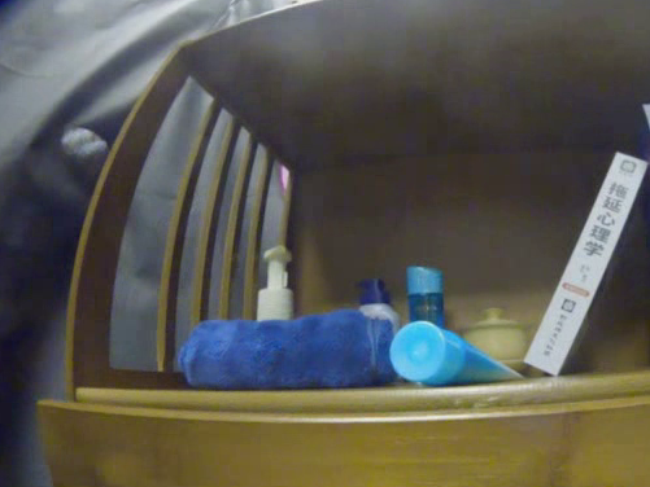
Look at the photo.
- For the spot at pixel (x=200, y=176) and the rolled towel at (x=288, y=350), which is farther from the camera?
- the spot at pixel (x=200, y=176)
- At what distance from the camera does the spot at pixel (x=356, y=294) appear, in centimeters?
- about 56.6 centimeters
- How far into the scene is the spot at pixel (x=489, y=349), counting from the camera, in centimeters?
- about 37.8 centimeters
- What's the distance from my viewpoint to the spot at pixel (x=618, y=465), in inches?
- about 4.4 inches
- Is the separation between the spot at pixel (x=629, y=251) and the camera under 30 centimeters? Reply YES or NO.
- NO
